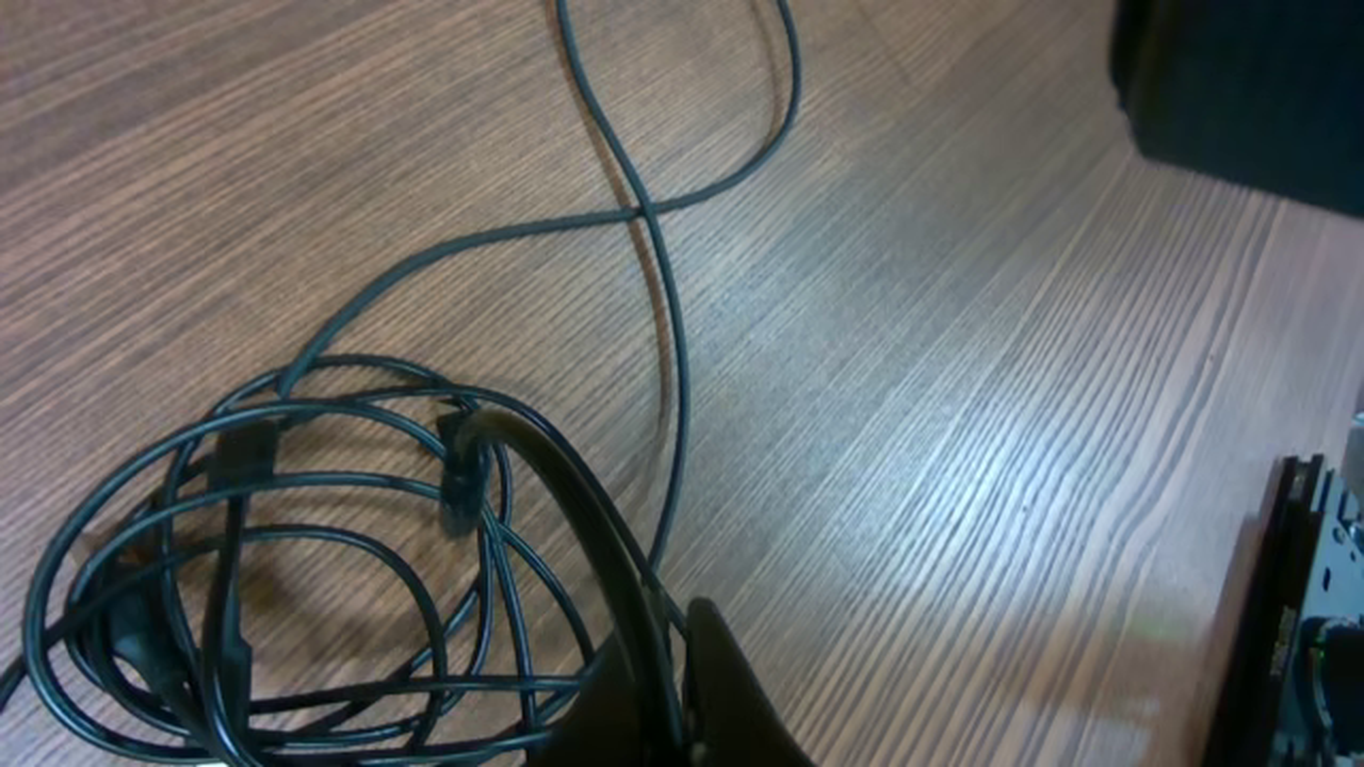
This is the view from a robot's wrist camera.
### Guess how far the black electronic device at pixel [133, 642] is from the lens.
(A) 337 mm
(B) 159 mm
B

